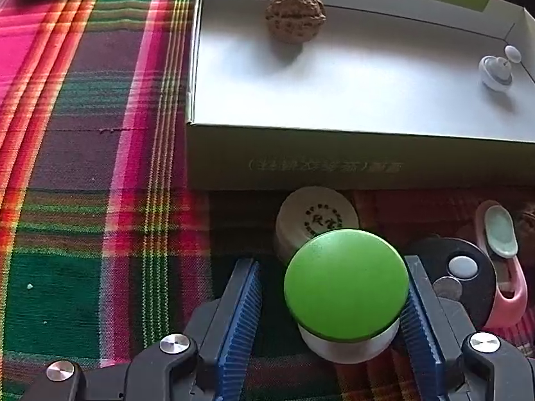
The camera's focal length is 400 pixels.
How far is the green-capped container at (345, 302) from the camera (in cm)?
10.6
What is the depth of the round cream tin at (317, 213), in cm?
13.5
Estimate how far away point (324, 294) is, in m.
0.099
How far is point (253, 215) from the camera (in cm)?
14.3
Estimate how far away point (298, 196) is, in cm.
13.1
